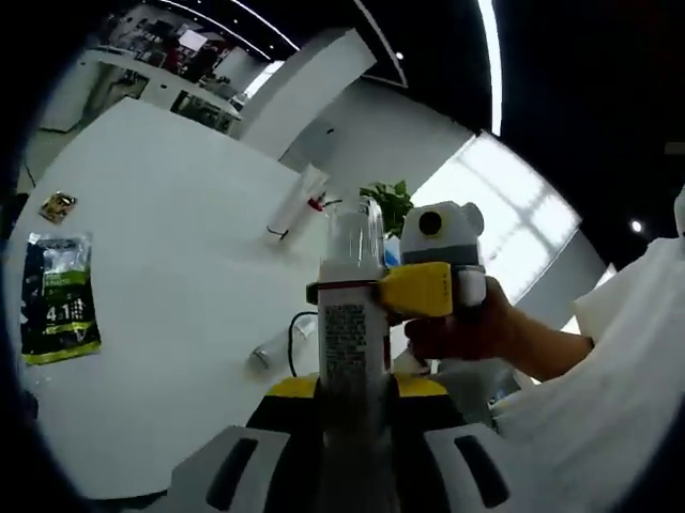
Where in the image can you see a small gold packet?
(57, 203)

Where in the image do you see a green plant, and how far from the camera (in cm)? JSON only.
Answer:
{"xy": [386, 199], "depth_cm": 117.7}

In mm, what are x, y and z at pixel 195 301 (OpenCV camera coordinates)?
(-190, 40, 225)

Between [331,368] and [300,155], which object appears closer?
[331,368]

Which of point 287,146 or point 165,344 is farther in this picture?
point 287,146

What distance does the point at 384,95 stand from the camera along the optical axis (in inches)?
111.35

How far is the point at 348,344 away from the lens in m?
0.095

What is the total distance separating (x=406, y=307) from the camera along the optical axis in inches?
3.99

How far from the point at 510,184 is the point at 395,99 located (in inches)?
84.02

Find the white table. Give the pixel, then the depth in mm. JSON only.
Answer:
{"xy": [162, 214], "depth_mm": 258}

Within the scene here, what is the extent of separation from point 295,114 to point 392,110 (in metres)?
1.441

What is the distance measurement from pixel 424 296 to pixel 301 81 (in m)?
3.116

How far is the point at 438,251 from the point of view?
0.662ft

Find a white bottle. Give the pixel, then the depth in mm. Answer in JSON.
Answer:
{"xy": [345, 332], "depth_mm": 96}

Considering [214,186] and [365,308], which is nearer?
[365,308]

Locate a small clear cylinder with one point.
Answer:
(261,354)

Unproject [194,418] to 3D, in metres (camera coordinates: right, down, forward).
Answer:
(-0.140, 0.132, 0.130)

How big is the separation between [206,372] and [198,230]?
24.3cm

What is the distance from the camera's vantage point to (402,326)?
0.672m

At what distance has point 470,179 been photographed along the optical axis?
2357mm

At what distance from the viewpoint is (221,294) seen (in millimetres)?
268

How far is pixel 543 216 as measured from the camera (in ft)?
6.314

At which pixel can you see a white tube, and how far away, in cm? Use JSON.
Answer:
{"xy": [301, 200], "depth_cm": 42.2}
